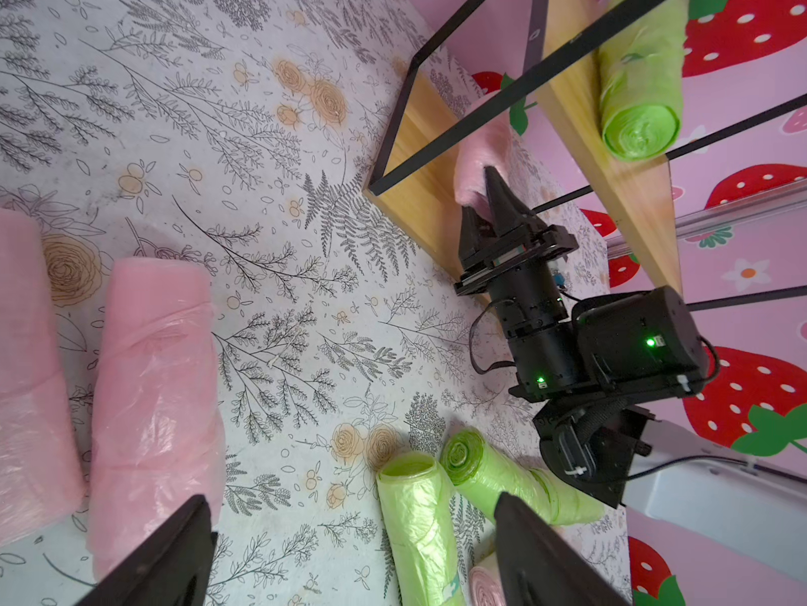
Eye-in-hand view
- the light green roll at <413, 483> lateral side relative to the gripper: Right
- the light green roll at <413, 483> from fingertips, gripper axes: Right: 4.2 cm, then down: 14.0 cm, then forward: 11.7 cm
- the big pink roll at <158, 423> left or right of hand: Left
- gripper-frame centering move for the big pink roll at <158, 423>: Left: 9.8 cm, then down: 3.0 cm
